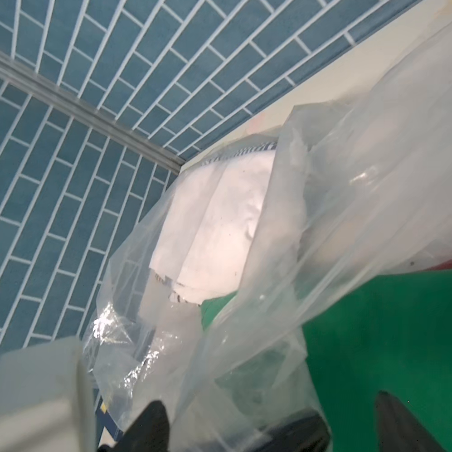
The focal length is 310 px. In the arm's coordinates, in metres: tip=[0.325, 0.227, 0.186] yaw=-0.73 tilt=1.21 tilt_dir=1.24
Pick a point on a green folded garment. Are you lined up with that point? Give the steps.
Green folded garment: pixel (421, 353)
Spot straight below the gripper: (442, 424)
Gap right in the image ~ -0.002 m
Gap up in the image ~ 0.037 m
Image right, in the arm's axes = (cos(yaw), sin(yaw)) = (cos(-0.73), sin(-0.73)) = (0.745, -0.667)
Image up, in the arm's axes = (-sin(yaw), cos(yaw)) = (0.667, 0.745)
Move = gap right * image right + gap up * image up = -0.002 * (0.745, -0.667) + 0.037 * (0.667, 0.745) = (0.023, 0.029) m
Target = tip + move = (0.325, 0.227) + (0.023, 0.029) = (0.348, 0.256) m
Length of the move = sqrt(0.023**2 + 0.029**2) = 0.037 m
Lined up (within 0.02 m)? 0.037 >= 0.02, so no
